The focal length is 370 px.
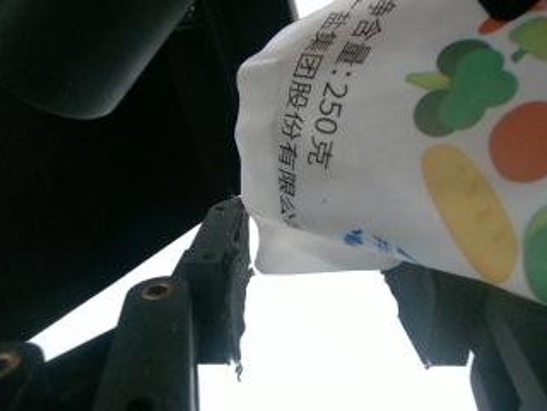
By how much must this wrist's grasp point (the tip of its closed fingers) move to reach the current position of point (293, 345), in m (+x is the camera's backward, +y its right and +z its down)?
(-0.150, 0.002, 0.092)

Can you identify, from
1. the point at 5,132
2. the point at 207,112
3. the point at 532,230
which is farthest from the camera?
the point at 207,112

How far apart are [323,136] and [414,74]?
0.71 inches

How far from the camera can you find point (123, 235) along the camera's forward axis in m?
1.219

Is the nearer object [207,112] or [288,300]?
[288,300]

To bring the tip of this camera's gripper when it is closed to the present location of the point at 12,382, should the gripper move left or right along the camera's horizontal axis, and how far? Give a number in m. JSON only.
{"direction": "left", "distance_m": 0.050}

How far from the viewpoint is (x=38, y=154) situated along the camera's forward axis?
1066mm

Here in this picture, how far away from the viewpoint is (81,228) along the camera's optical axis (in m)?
1.135

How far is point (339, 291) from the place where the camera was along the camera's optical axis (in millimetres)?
303

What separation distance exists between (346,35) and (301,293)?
0.269 meters

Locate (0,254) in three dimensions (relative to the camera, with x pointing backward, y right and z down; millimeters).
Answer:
(-1008, -727, 130)

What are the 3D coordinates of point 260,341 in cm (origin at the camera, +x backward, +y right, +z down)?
(-27.5, -0.9, 10.1)

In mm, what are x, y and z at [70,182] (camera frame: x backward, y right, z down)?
(-1117, -600, -68)

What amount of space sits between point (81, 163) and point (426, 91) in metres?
1.244

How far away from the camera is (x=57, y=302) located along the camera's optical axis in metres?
1.108

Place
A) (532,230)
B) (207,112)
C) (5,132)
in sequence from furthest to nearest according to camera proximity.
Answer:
1. (207,112)
2. (5,132)
3. (532,230)

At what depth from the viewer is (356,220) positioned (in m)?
0.068

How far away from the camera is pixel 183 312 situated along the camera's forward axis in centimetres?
6.6

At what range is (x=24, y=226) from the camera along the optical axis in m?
1.040

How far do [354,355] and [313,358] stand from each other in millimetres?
27

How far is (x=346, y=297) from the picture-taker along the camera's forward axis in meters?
0.294

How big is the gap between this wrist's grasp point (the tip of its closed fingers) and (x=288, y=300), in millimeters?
211

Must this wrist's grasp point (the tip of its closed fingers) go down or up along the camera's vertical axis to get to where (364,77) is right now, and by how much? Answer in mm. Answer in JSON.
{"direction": "up", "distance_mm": 28}

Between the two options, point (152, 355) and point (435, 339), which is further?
point (435, 339)

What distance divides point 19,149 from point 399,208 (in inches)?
47.90

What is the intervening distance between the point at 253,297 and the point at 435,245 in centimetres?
28.1
